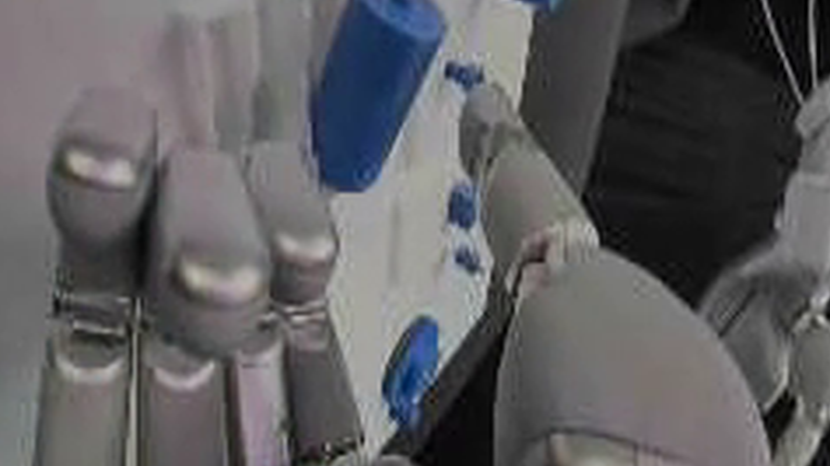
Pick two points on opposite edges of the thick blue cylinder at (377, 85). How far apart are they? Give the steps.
Physical size ≈ 3.4 cm
Endpoints: (321, 65), (416, 100)
Size in pixels = √((416 − 321)² + (100 − 65)²) = 101 px
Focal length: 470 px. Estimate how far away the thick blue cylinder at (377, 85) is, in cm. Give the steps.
Distance = focal length × physical size ÷ size in pixels = 470 × 3.4 ÷ 101 = 15.8 cm
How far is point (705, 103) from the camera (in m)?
1.858
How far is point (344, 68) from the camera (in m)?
0.154
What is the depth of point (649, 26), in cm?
112.2
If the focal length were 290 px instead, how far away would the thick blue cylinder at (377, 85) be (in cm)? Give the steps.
Distance = focal length × physical size ÷ size in pixels = 290 × 3.4 ÷ 101 = 9.8 cm
